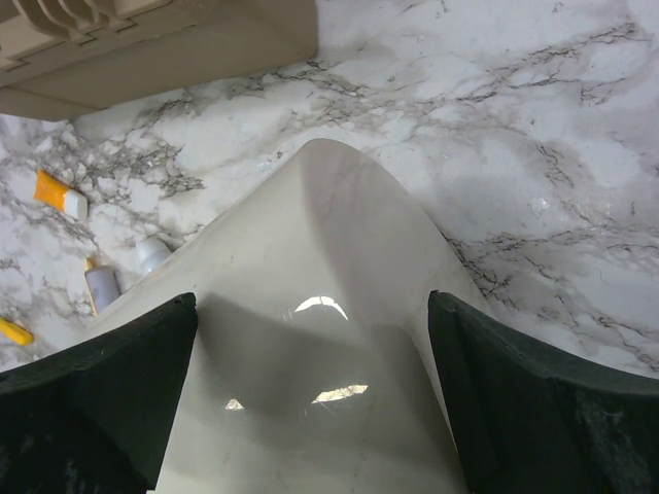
1. Range to the spot at pixel (x=200, y=190) (cm)?
roughly 45.8 cm
2. dist the spot at pixel (x=353, y=112) to the spot at pixel (x=372, y=328) (cm)?
roughly 29.5 cm
3. For this image, is the camera closer to the spot at pixel (x=353, y=112) or not, when compared with the spot at pixel (x=605, y=324)? (yes/no)
no
4. Which is closer to where the photo was taken from, the spot at pixel (x=466, y=99) or the spot at pixel (x=372, y=328)?
the spot at pixel (x=372, y=328)
